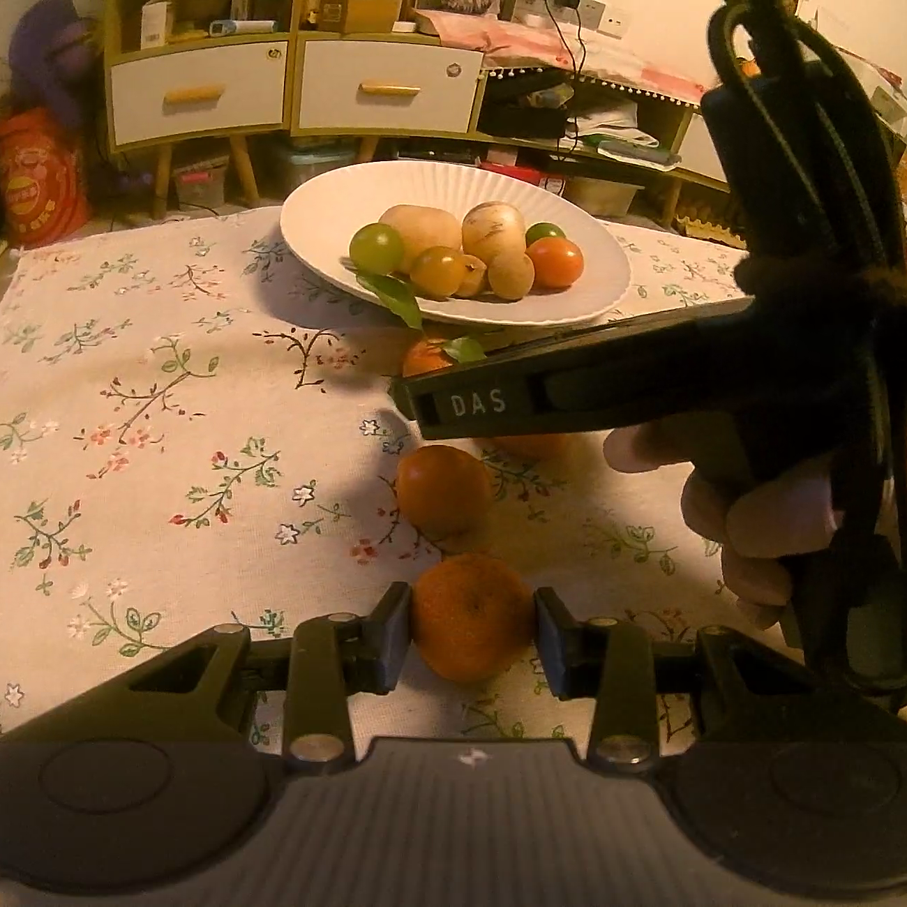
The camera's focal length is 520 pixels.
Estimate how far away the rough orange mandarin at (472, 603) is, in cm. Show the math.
True size ≈ 3.7 cm
Edge pixels: (472, 553), (472, 684)
Apparent size = 684 - 553 = 131 px
Depth = focal length * true size / apparent size = 520 * 3.7 / 131 = 14.7 cm
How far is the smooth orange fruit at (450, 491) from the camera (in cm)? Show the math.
True size ≈ 3.4 cm
Edge pixels: (397, 494), (491, 490)
Apparent size = sqrt((491 - 397)^2 + (494 - 490)^2) = 94 px
Depth = focal length * true size / apparent size = 520 * 3.4 / 94 = 18.8 cm
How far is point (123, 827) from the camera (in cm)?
3.8
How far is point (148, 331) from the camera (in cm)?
22.1
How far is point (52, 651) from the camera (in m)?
0.131
